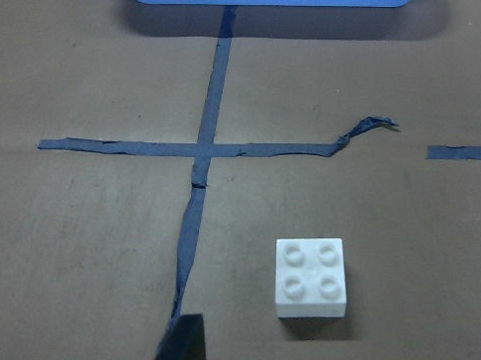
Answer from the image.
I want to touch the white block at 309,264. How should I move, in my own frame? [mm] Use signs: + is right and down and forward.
-11, -2, +54

